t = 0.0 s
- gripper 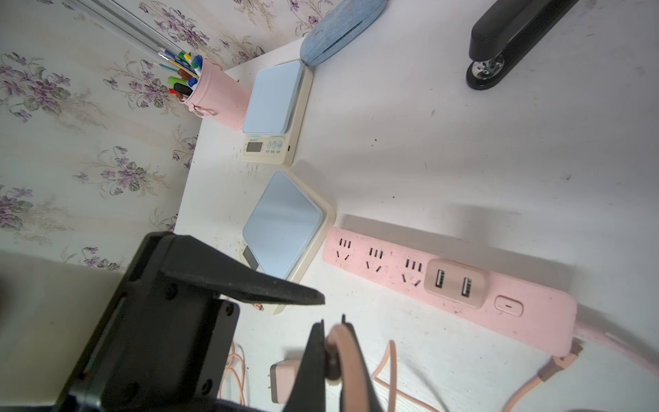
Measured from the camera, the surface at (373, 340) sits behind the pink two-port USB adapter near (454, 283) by 10 centimetres.
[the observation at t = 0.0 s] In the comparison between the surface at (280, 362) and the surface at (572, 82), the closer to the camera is the surface at (572, 82).
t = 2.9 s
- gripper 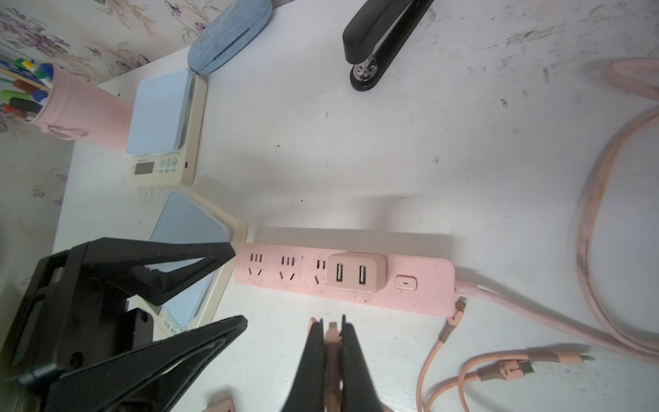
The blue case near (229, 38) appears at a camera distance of 34 centimetres.
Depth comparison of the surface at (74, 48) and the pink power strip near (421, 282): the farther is the surface at (74, 48).
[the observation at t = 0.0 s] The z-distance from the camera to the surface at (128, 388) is 10 centimetres.
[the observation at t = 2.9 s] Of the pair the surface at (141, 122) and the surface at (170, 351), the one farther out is the surface at (141, 122).
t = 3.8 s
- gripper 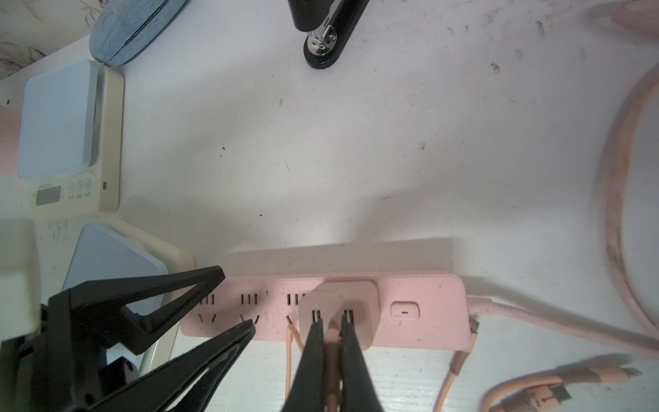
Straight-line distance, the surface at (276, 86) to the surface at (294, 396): 24 centimetres.
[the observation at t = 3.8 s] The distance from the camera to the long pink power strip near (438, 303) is 15 centimetres.
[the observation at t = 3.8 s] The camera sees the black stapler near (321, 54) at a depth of 21 centimetres.
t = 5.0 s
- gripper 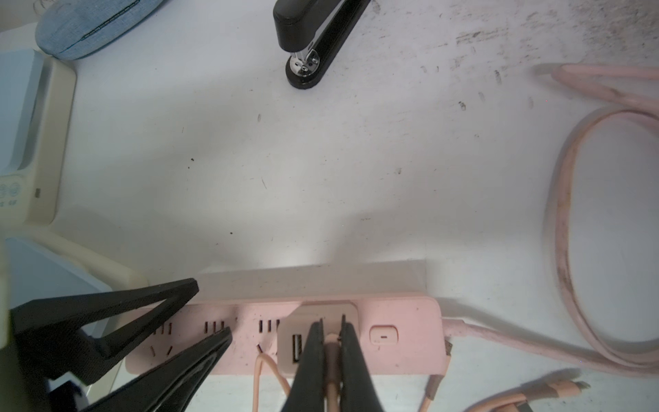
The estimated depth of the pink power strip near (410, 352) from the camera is 15 centimetres.
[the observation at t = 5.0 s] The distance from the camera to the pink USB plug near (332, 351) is 8 centimetres.
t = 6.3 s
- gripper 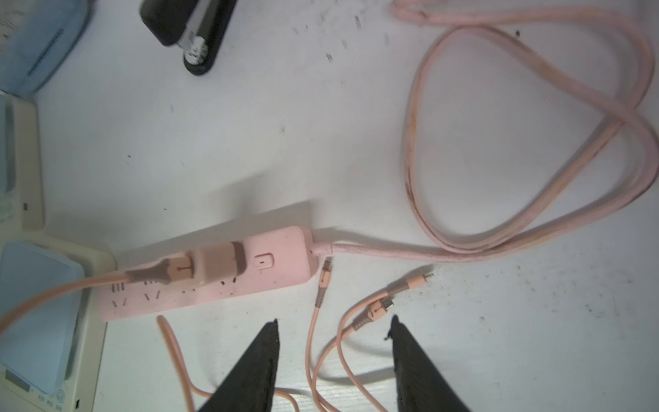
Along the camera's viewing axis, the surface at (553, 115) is 17 centimetres out.
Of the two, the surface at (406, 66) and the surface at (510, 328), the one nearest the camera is the surface at (510, 328).
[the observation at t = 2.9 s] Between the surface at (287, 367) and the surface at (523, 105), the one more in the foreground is the surface at (523, 105).
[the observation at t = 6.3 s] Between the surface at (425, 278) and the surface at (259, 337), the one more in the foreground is the surface at (259, 337).
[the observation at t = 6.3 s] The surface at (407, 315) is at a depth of 19 centimetres.
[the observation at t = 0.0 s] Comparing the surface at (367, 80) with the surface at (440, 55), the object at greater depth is the surface at (367, 80).
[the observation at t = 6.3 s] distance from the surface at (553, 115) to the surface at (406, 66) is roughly 12 centimetres
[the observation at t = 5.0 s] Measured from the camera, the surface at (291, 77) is 22 centimetres away.
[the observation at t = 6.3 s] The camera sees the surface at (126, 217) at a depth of 27 centimetres.
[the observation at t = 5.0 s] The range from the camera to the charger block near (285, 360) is 11 centimetres.
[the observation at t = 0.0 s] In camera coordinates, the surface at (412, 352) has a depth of 24 centimetres.
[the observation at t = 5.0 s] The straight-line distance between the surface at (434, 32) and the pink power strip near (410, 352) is 25 centimetres.
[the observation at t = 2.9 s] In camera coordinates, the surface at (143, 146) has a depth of 37 centimetres.
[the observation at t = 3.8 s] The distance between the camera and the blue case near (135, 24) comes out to 27 centimetres.
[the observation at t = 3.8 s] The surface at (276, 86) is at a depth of 23 centimetres.
